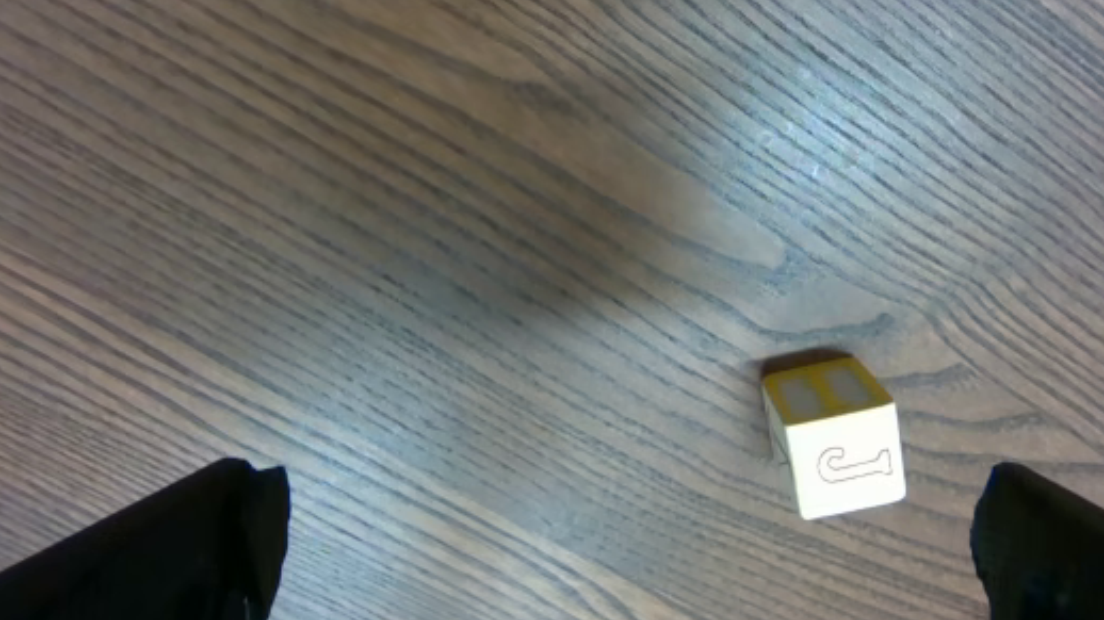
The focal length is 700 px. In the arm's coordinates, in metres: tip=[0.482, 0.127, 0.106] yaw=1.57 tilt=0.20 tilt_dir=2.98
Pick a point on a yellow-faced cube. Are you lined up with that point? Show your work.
Yellow-faced cube: at (834, 435)
Going straight down, the gripper lands at: (592, 276)
Gap right in the picture ≈ 0.063 m
Gap up in the picture ≈ -0.035 m
Picture right, in the arm's axes = (cos(yaw), sin(yaw)) = (cos(1.57), sin(1.57)) = (0.001, 1.000)
Picture up, in the arm's axes = (-sin(yaw), cos(yaw)) = (-1.000, 0.001)
Move = gap right · picture right + gap up · picture up = 0.063 · (0.001, 1.000) + (-0.035) · (-1.000, 0.001) = (0.035, 0.063) m
Goal = tip + move = (0.482, 0.127) + (0.035, 0.063) = (0.517, 0.190) m
Length of the move = √(0.035² + 0.063²) = 0.072 m
Lined up (within 0.02 m)? 0.072 ≥ 0.02, so no
